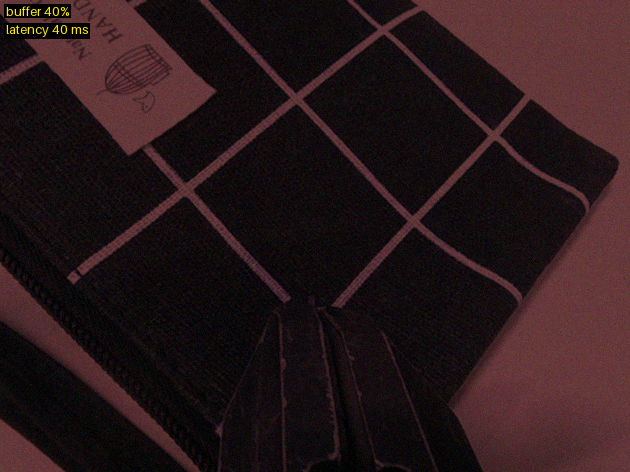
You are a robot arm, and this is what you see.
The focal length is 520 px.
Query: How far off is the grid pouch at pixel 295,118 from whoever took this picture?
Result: ~12.6 centimetres
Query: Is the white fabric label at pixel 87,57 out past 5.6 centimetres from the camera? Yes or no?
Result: yes
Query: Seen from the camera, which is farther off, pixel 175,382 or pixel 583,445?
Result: pixel 583,445
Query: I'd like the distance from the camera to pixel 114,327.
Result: ~9.4 centimetres
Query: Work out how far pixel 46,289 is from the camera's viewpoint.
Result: ~9.7 centimetres
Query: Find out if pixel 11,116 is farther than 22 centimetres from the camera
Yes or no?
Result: no
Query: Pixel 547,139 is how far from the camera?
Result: ~15.1 centimetres
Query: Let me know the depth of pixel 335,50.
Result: ~13.9 centimetres
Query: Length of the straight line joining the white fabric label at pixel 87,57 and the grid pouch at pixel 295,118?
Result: ~4.9 centimetres
